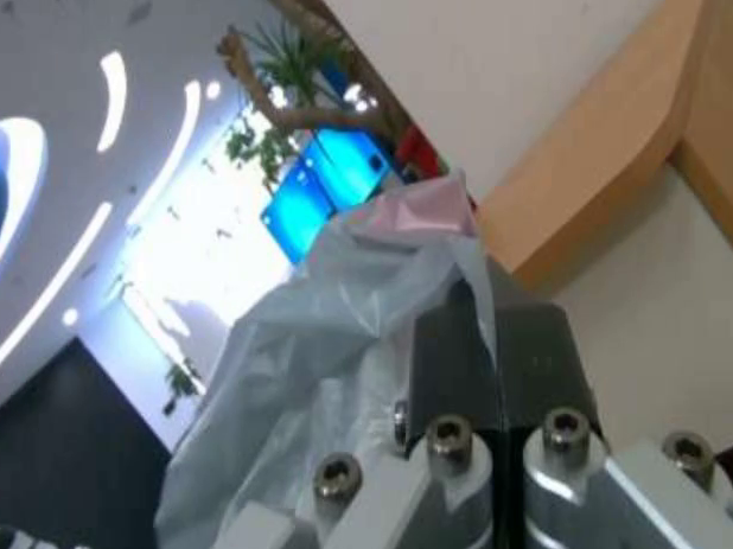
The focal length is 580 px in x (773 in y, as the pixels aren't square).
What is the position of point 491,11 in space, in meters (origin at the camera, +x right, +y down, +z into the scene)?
(0.158, -0.250, 0.706)

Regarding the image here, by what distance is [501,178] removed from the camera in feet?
2.622

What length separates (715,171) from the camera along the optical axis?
0.979ft

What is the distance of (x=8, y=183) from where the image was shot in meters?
4.325

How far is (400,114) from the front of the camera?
1.330 m

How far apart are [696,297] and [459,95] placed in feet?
1.621

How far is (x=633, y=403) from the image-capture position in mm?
409

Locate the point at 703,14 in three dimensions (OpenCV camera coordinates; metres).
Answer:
(0.243, -0.140, 0.382)

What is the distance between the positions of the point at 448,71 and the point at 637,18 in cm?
25.4

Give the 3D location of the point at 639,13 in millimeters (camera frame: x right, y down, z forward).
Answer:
(310, -223, 612)

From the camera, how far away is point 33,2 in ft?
12.181

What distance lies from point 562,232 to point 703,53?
136 millimetres

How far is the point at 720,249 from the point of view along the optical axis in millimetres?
313

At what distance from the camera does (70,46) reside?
4101mm

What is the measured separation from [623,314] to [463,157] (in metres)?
0.469

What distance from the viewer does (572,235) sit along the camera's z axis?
0.348m

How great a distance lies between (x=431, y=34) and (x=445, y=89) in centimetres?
6.0
